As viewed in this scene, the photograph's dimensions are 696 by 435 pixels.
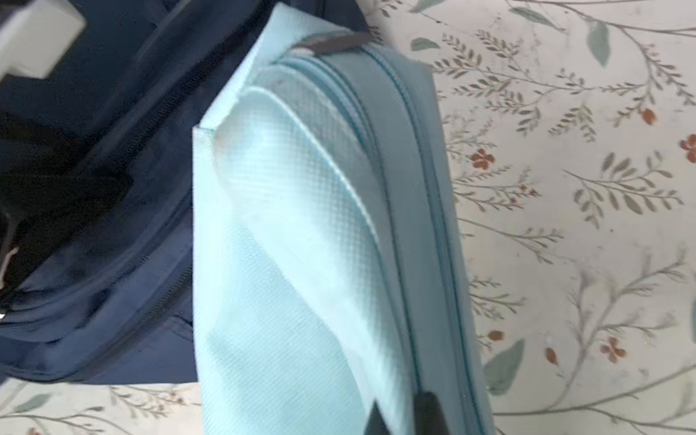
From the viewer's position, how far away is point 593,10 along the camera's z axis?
0.923 ft

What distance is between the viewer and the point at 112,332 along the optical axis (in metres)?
0.255

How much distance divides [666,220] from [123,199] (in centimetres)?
30.7

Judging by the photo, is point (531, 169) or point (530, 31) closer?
point (531, 169)

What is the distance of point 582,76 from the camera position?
0.273 metres

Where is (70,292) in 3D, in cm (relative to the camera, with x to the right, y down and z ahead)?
(-13.6, 3.3, 25.1)

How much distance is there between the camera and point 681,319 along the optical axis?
22.4 cm

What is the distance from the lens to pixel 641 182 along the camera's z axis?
0.808ft

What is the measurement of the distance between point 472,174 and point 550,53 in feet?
0.327

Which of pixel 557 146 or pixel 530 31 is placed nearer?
pixel 557 146

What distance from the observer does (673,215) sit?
9.30 inches

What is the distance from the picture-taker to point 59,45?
0.166 metres

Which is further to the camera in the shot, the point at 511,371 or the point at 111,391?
the point at 111,391

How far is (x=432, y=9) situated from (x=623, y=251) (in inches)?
8.31

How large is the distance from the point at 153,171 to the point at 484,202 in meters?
0.194

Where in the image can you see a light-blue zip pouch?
[292,292]

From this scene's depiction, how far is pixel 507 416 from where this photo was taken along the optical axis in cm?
24.4

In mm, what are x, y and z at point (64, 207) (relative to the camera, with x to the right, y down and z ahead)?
(-128, -6, 227)
